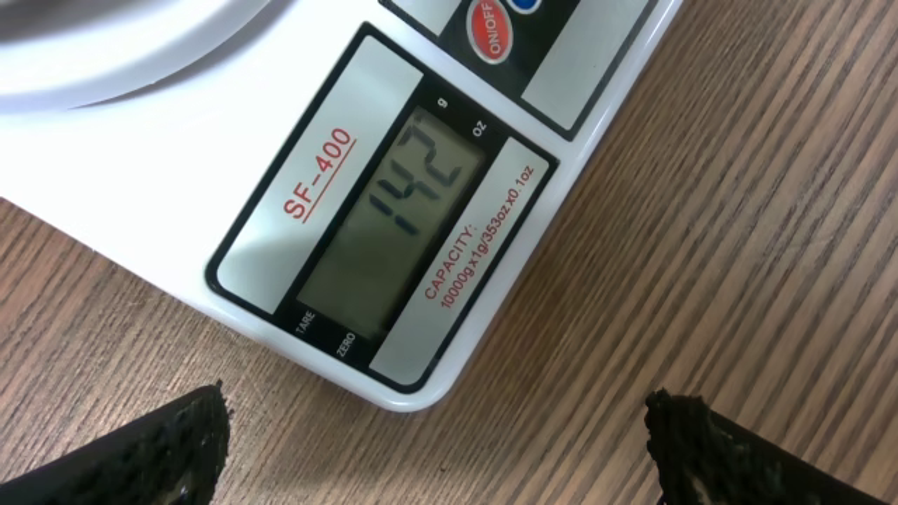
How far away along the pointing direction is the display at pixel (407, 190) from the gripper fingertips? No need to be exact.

3 centimetres

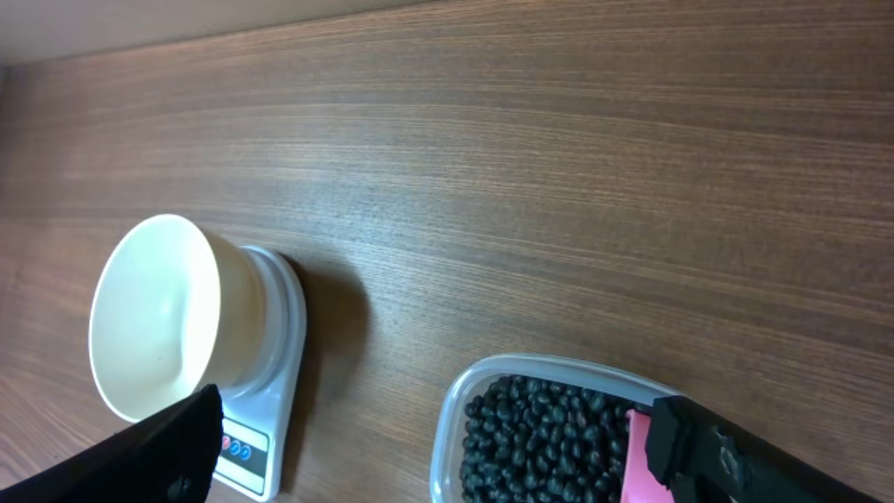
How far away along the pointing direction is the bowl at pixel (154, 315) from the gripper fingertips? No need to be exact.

29 centimetres

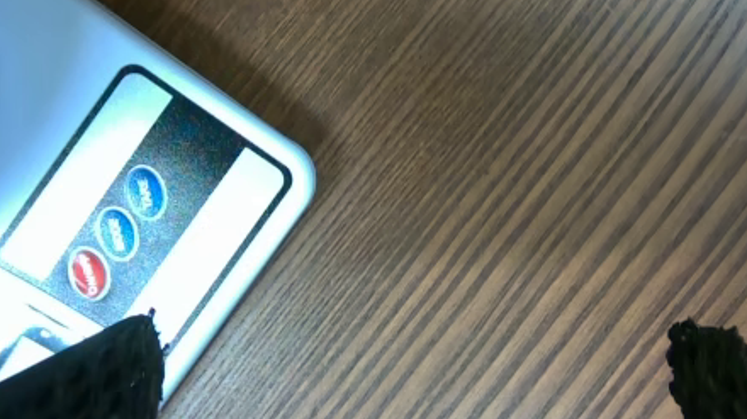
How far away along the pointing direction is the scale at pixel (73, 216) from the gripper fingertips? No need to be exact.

6 centimetres

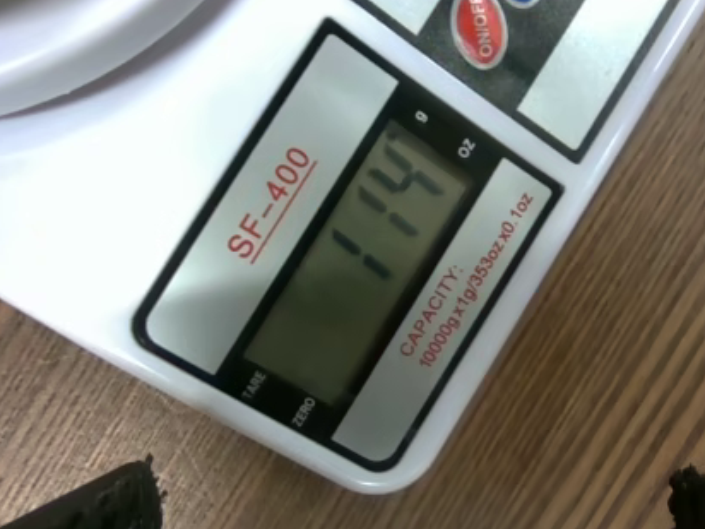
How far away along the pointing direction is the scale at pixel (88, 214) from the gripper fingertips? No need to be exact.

2 centimetres

